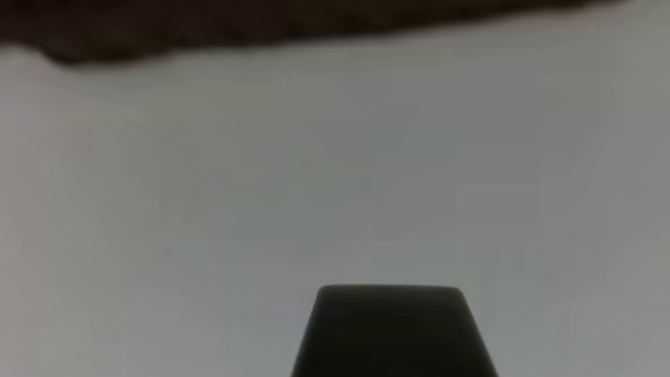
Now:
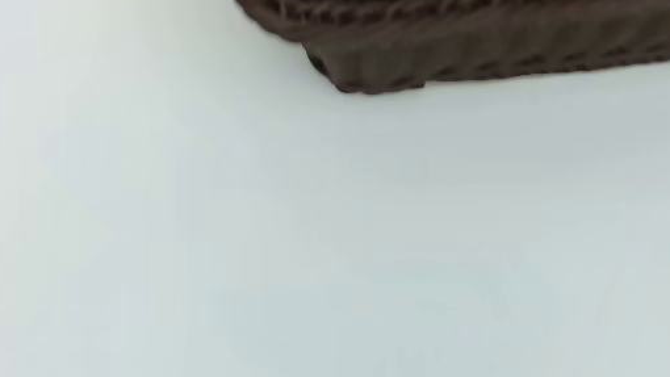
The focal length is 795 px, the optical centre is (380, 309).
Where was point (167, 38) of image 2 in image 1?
out of view
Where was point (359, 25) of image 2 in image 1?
out of view
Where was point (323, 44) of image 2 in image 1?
out of view
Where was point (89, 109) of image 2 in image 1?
out of view
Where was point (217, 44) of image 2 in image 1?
out of view
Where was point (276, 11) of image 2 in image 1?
out of view
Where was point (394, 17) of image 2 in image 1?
out of view
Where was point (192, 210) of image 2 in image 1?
out of view
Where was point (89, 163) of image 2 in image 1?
out of view
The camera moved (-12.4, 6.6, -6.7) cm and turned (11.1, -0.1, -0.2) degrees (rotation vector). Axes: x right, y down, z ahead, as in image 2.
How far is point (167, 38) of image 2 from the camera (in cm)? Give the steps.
In image 1: out of view, so can't triangulate
Estimated depth ≈ 41.1 cm
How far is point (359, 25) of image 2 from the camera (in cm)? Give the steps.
In image 1: out of view, so can't triangulate
Estimated depth ≈ 30.6 cm
